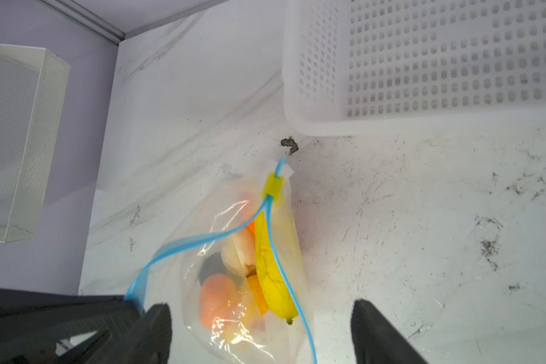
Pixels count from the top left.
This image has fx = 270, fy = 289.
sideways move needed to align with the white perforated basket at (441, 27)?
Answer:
right: 22.2cm
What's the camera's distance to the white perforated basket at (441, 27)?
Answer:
31.7cm
